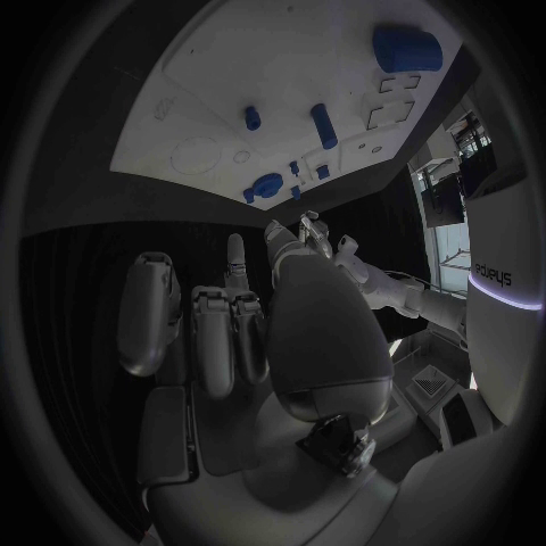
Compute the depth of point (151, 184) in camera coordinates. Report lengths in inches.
6.3 inches
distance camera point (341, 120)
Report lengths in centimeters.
15.4 centimeters
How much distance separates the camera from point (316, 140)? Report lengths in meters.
0.193 meters
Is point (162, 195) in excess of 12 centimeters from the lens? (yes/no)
Yes
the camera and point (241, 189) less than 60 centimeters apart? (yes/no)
Yes
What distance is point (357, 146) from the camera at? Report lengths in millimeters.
207 millimeters
